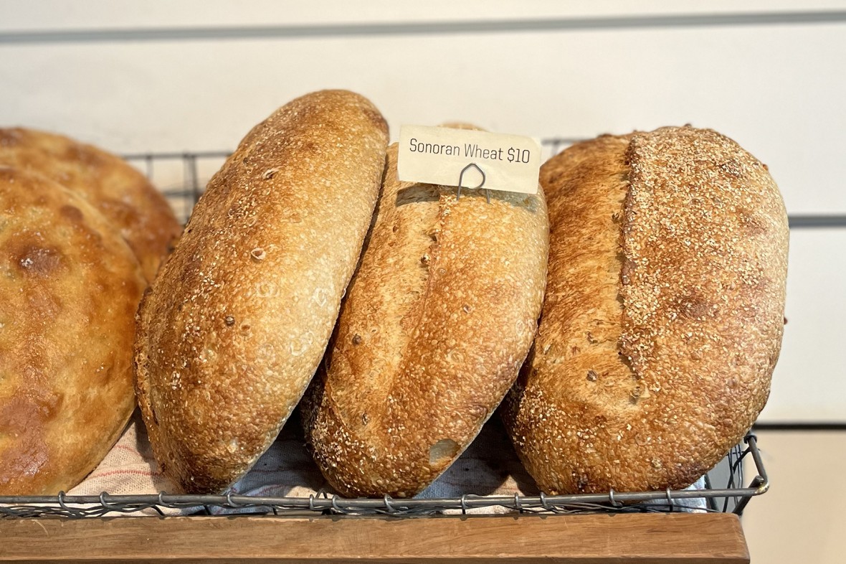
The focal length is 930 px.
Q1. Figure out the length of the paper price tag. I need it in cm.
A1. 8.6 cm

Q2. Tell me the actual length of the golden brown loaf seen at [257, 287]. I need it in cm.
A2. 24.5 cm

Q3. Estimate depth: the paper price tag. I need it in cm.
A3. 57.0 cm

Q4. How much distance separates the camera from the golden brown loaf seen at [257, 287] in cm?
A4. 52.1 cm

